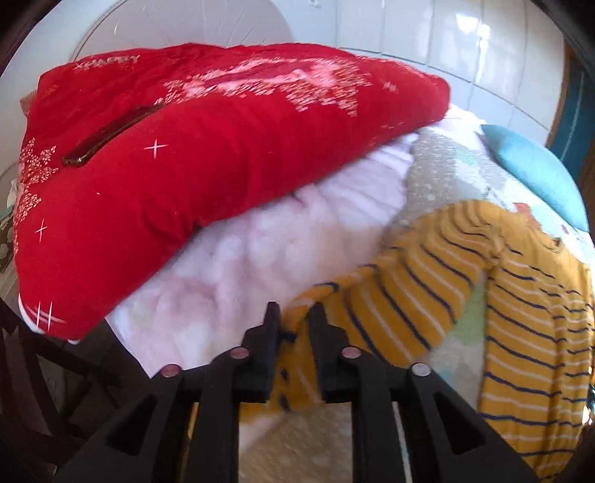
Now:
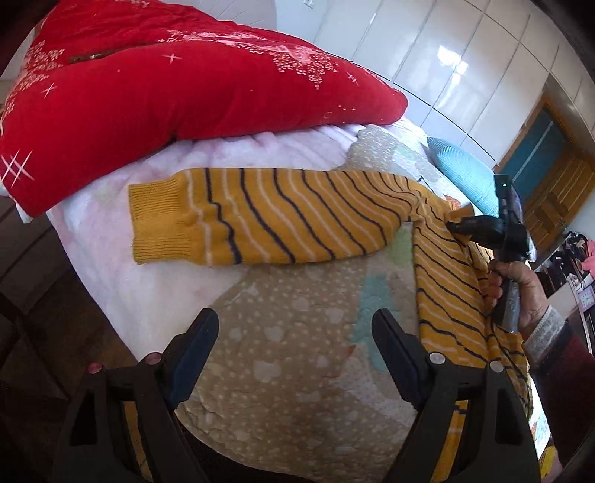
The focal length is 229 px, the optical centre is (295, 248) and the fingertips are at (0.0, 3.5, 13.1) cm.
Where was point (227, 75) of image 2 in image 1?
[234, 144]
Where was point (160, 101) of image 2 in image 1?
[158, 212]
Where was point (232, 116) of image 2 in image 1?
[260, 184]
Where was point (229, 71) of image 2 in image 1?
[235, 134]
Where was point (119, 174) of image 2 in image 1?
[149, 288]
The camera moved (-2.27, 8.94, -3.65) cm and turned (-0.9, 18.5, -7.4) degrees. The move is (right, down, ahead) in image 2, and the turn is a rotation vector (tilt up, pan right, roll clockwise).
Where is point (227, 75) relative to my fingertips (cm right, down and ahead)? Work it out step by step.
Match in image 1: (234, 144)
Lens distortion: too large to triangulate
Depth ≈ 20.1 cm
Right of the camera ≈ -7.9 cm
Down from the camera ≈ -20.1 cm
From the fingertips = (right, down, depth) - fingertips = (-7.9, -20.1, 20.1) - (0.0, 3.5, 13.1) = (-7.9, -23.6, 7.0) cm
Between the fingers? no
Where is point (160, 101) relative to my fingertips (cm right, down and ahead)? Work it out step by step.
Match in image 1: (158, 212)
Lens distortion: too large to triangulate
Depth ≈ 16.3 cm
Right of the camera ≈ -13.4 cm
Down from the camera ≈ -14.6 cm
From the fingertips = (right, down, depth) - fingertips = (-13.4, -14.6, 16.3) - (0.0, 3.5, 13.1) = (-13.4, -18.1, 3.2) cm
Between the fingers? no
